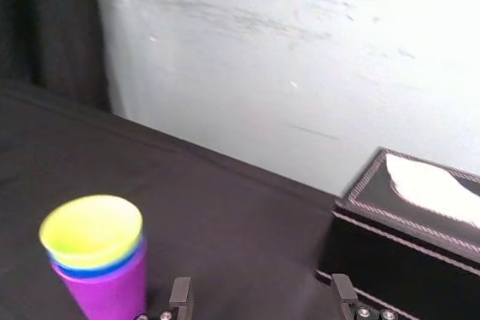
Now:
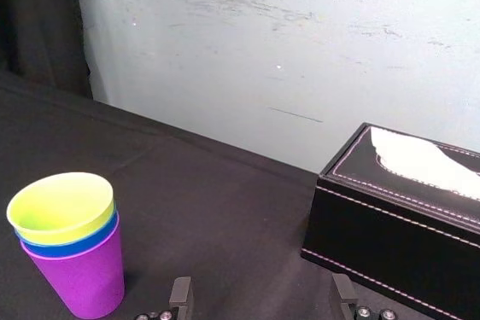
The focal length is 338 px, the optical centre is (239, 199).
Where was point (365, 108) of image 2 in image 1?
[379, 127]
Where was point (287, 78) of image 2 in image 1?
[302, 95]
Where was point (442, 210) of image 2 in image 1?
[456, 241]
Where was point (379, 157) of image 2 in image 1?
[395, 184]
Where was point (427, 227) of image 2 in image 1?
[440, 257]
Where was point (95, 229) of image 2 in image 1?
[123, 255]
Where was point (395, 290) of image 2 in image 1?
[408, 316]
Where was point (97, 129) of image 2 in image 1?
[118, 144]
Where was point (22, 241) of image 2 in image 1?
[54, 263]
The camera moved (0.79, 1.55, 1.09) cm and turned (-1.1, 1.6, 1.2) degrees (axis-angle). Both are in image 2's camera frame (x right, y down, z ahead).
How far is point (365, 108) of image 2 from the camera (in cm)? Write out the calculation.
Same point in image 1: (379, 127)
Lens distortion: small
Without the rotation = (379, 127) rotated by (1.1, -1.6, -1.2) degrees = (367, 118)
Shift in y = 118 − 108 = 10 px
Pixels from centre = 118 − 199 = -81 px
Depth = (focal length × move down − pixels from centre × move ahead) / shift = (338 × 1.55 − (-81) × 1.09) / 10 = (523.9 − (-88.29)) / 10 = 612.19 / 10 = 61.2 cm
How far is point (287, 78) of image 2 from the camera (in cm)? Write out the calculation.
Same point in image 1: (302, 95)
Lens distortion: small
Without the rotation = (302, 95) rotated by (1.1, -1.6, -1.2) degrees = (290, 87)
Shift in y = 87 − 78 = 9 px, too small to triangulate
Estimated depth ≈ 67.1 cm
